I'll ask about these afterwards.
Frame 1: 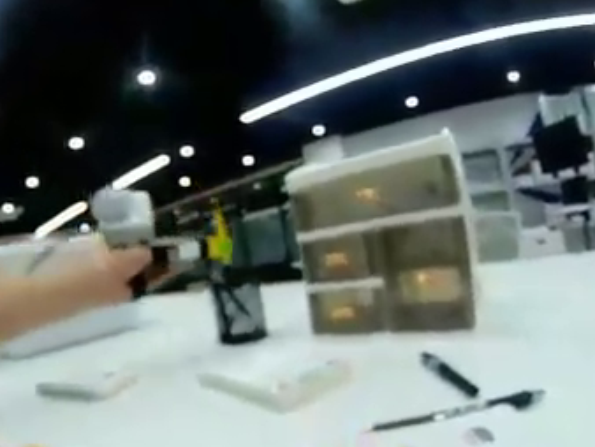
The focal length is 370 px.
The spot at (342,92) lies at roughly 4.69 m from the camera.
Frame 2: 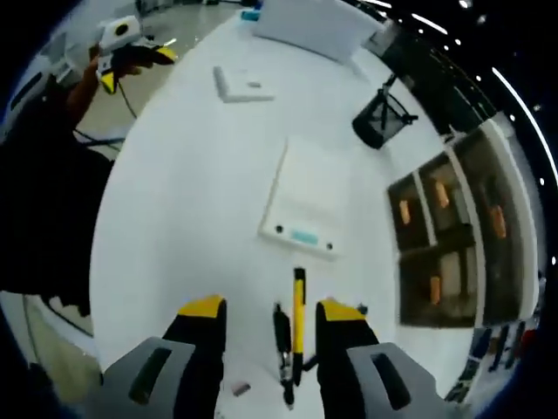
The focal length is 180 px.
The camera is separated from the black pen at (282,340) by 0.15 m.
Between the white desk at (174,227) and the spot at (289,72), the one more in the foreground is the white desk at (174,227).
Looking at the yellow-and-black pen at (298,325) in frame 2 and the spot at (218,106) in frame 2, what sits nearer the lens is the yellow-and-black pen at (298,325) in frame 2.
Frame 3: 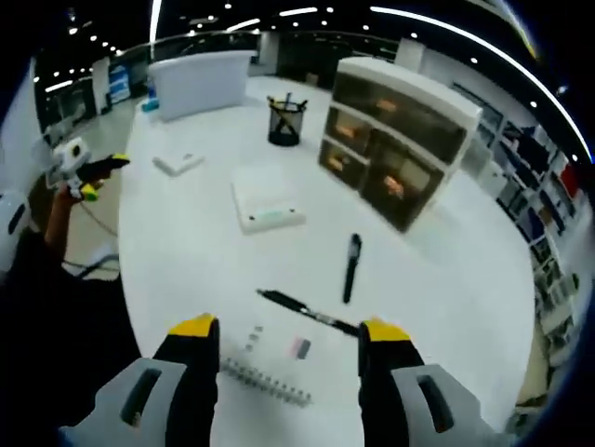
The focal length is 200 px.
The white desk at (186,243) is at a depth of 0.24 m.
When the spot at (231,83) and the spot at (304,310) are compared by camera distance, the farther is the spot at (231,83).
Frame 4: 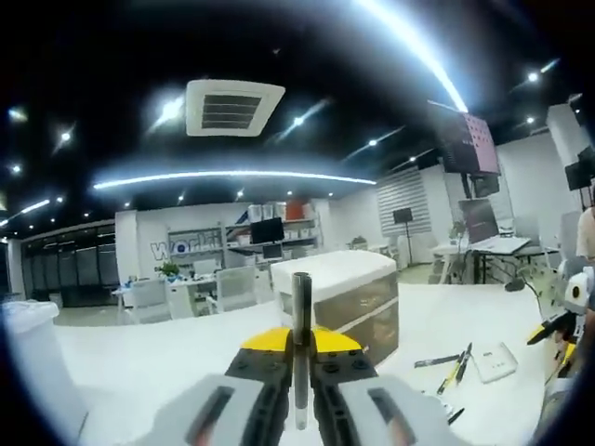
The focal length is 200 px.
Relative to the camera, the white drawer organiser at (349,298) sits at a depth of 0.31 m.
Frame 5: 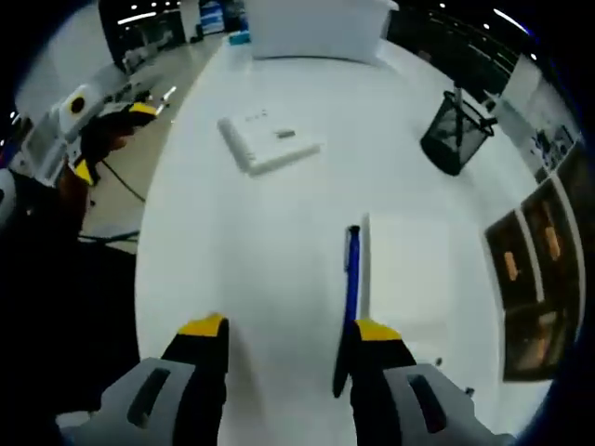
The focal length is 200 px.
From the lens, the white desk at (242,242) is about 0.16 m away.
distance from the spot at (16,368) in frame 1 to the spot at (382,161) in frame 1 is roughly 0.69 m
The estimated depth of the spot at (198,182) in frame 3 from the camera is 0.32 m.
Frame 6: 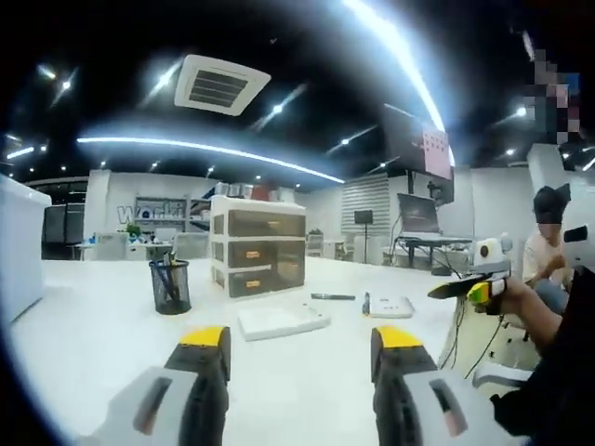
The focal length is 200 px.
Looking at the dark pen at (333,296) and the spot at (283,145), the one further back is the spot at (283,145).
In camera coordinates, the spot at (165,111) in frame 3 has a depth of 0.51 m.
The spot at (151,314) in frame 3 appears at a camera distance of 0.17 m.
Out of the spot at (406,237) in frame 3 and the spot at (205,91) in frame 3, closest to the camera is the spot at (406,237) in frame 3.
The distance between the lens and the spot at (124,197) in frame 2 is 0.16 m.
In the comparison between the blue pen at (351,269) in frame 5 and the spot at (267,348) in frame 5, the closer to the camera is the spot at (267,348) in frame 5.
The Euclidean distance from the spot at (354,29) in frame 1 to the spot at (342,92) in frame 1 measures 1.44 m.
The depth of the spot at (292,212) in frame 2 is 0.19 m.
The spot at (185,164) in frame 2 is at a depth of 0.19 m.
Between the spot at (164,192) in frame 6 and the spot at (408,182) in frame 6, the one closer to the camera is the spot at (408,182) in frame 6.
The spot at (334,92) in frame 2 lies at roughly 0.35 m from the camera.
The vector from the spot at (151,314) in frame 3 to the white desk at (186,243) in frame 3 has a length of 0.11 m.
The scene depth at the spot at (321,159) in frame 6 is 4.52 m.
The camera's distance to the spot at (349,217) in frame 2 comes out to 0.23 m.
